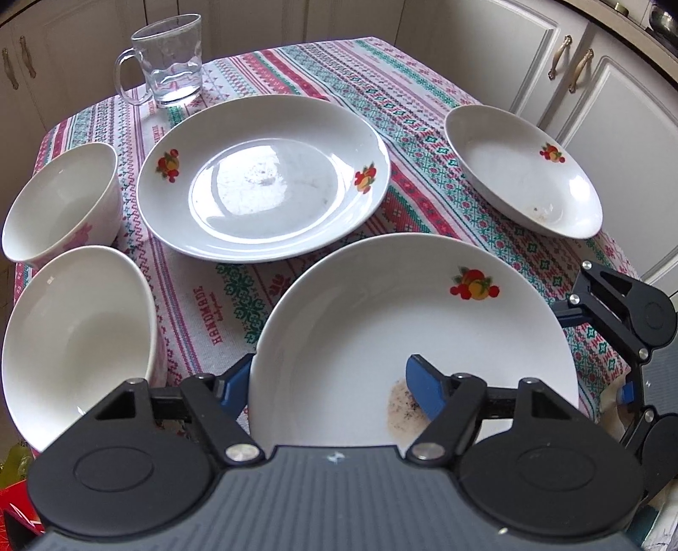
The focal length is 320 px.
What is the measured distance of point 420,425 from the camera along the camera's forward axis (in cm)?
15.0

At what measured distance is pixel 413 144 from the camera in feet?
0.890

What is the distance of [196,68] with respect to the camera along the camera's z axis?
0.869 feet

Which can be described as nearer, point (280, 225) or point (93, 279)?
point (93, 279)

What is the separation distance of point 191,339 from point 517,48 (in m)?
0.953

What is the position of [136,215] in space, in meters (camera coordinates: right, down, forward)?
(-0.157, -0.056, 0.208)

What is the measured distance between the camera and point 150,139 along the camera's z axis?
0.827ft

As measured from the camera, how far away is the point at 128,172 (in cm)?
22.8

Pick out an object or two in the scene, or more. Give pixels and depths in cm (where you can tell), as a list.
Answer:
- patterned tablecloth (237, 305): 18.2 cm
- glass mug (170, 59)
- brown stain (404, 413): 15.2 cm
- deep fruit dish (526, 170): 27.5 cm

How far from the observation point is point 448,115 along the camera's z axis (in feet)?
0.809

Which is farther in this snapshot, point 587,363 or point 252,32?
point 252,32

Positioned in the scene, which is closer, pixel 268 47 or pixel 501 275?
pixel 501 275

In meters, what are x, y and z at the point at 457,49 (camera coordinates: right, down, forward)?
(0.378, -0.734, 0.723)

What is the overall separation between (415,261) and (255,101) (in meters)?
0.202

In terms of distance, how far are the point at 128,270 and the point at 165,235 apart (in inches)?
1.66

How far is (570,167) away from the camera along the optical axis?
260 millimetres

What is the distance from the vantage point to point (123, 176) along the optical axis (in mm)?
225

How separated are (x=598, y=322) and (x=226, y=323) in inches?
9.02
